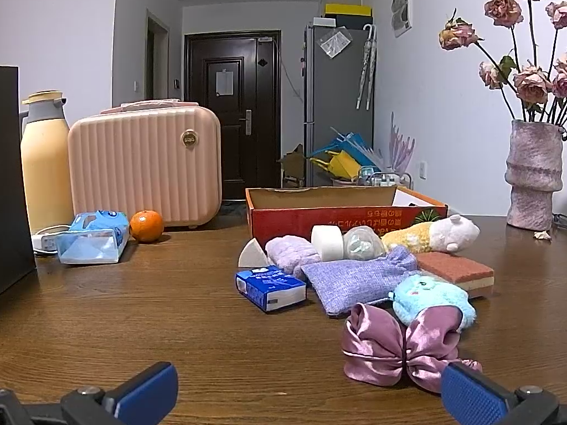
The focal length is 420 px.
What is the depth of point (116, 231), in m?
0.59
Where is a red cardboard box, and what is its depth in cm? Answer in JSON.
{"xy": [277, 212], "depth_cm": 62.0}
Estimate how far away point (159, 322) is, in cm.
42.0
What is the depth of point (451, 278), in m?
0.45
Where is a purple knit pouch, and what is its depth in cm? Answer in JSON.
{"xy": [341, 285], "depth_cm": 45.1}
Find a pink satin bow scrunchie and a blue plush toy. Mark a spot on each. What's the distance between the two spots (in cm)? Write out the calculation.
Pink satin bow scrunchie: at (382, 350), depth ≈ 31.0 cm
Blue plush toy: at (418, 292), depth ≈ 40.9 cm
Offset across the image ≈ 6.6 cm
Depth offset = 40.9 - 31.0 = 9.9 cm
Distance = √(offset across the image² + depth offset²) = √(6.6² + 9.9²) = 11.9 cm
